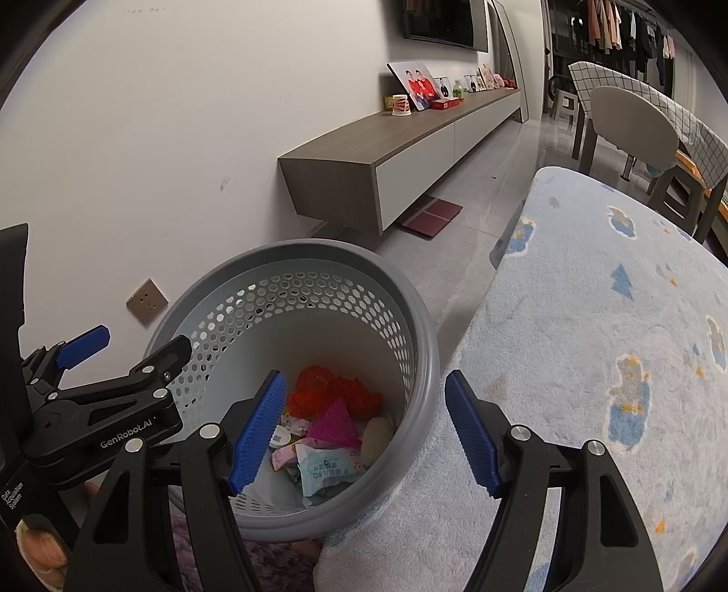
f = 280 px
Query: In terms of distance to the camera, which is greater: the red bag located at (336, 394) or the wrapper located at (329, 471)?
Result: The red bag
Query: what depth is the light blue patterned rug located at (591, 345) at
No need to be exact.
Result: ~175 mm
Query: Of the spot at (223, 244) and the spot at (469, 250), which lies nearer to the camera?
Result: The spot at (223, 244)
Query: How far is it from the wrapper located at (329, 471) over to the red bag located at (336, 394)? No need to be exact.
Result: ~105 mm
